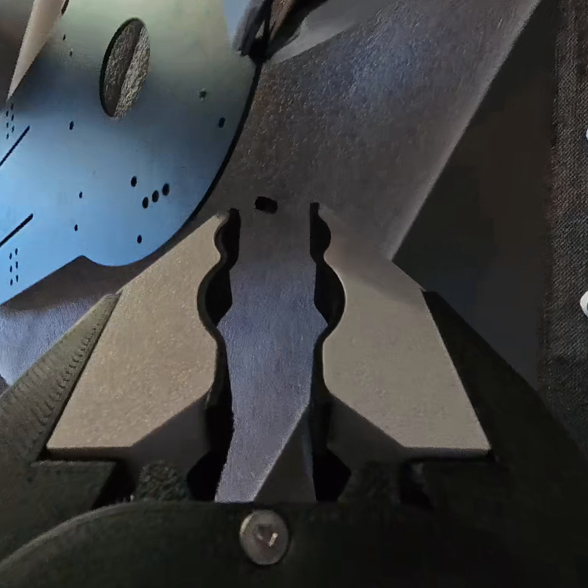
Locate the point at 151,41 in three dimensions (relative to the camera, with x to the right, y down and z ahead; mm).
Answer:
(-53, -95, 142)

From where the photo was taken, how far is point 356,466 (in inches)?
3.09

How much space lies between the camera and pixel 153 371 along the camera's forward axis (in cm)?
7.7

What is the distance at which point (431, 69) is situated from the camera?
0.441 feet

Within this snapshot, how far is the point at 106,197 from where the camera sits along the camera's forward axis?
0.544 feet

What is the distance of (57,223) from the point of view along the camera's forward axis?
0.646 feet

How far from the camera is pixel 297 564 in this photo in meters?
0.052

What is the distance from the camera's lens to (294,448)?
17.5cm

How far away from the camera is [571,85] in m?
0.947

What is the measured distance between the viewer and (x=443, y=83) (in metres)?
0.133

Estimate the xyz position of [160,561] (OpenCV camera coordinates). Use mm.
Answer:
(-16, 30, 51)

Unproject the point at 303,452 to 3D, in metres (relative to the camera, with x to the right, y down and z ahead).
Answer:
(0.003, 0.061, 0.173)
